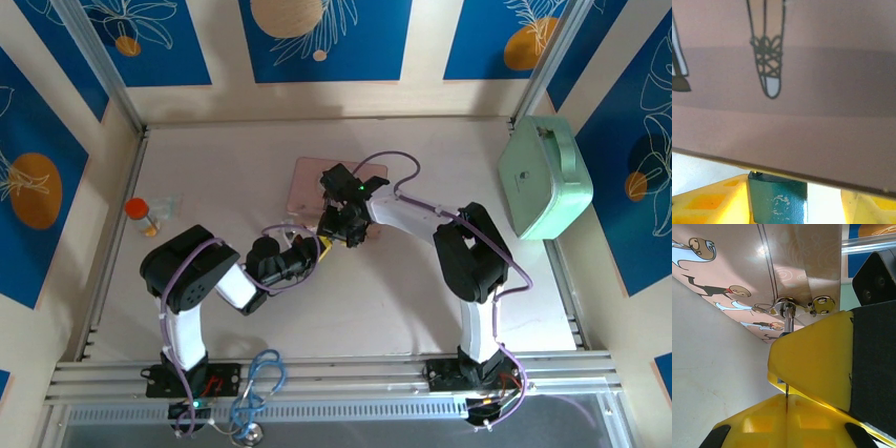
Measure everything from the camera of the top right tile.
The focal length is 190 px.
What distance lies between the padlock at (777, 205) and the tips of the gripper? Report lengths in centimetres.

1.7

